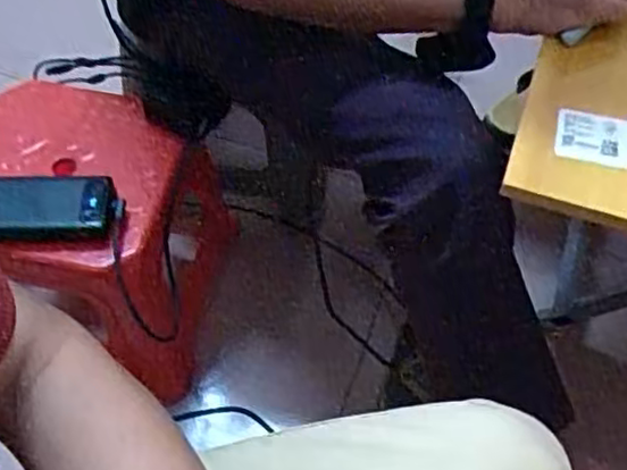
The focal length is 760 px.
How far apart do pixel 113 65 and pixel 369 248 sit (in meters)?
0.39

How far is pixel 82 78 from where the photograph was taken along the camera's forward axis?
3.079 feet

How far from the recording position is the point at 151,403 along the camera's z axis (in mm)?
419

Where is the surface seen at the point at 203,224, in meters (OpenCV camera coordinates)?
(-0.153, -0.015, 1.065)

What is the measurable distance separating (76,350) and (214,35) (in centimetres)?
45.4

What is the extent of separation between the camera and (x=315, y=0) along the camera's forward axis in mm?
661

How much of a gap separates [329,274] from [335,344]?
0.327 ft

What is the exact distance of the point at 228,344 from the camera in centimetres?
111.2

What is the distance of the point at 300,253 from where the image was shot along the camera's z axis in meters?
1.04

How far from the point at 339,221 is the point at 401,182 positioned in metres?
0.13

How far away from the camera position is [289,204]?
100.4cm

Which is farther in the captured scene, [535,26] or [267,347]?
[267,347]

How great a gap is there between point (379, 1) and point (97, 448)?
44.4 centimetres

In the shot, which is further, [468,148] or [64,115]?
[64,115]

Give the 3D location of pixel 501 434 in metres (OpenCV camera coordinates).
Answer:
(0.117, 0.124, 0.474)

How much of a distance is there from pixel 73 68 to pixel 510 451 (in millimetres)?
711

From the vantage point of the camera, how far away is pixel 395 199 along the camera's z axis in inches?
35.92

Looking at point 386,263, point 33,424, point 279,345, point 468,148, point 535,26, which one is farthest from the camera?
point 279,345

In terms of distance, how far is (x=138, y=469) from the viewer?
1.263 ft

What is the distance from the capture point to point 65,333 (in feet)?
1.34

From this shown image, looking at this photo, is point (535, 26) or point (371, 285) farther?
point (371, 285)

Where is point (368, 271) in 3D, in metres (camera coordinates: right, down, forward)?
(0.072, 0.048, 1.003)

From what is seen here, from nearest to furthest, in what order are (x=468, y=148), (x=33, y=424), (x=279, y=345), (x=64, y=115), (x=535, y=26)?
(x=33, y=424) < (x=535, y=26) < (x=468, y=148) < (x=64, y=115) < (x=279, y=345)
